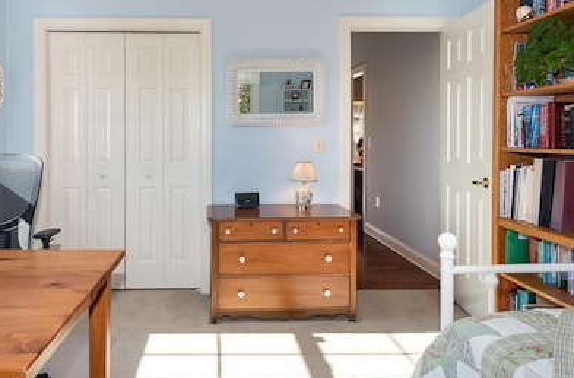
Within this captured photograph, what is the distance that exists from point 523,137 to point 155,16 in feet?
8.05

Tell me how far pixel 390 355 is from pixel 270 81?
1.93 metres

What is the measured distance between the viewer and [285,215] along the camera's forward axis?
316 cm

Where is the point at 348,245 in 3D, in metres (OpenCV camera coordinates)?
(0.37, 0.35, 3.19)

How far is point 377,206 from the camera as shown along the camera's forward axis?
598cm

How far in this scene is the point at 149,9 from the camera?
3305 mm

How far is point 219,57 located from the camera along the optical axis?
3.42m

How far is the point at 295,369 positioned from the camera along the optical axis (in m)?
2.55

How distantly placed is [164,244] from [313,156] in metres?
1.31

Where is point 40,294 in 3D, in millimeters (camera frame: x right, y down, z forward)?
(-654, 280, 1219)

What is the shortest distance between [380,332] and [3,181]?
2308mm

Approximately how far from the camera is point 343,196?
368cm

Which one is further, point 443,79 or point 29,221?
point 443,79

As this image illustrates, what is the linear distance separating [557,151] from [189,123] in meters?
2.28

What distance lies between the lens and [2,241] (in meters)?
2.00

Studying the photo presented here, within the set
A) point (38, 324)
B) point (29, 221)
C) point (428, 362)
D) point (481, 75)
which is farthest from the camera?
point (481, 75)

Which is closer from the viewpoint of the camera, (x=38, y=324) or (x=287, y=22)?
(x=38, y=324)

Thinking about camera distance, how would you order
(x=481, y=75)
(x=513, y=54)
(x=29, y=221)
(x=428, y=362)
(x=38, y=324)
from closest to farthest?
(x=38, y=324)
(x=428, y=362)
(x=29, y=221)
(x=513, y=54)
(x=481, y=75)

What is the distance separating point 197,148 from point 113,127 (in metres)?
0.66

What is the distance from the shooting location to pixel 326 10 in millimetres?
3521

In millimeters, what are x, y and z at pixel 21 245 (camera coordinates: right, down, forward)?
(-1196, 261, 2039)

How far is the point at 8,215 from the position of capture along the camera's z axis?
6.63ft

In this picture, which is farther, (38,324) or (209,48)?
(209,48)
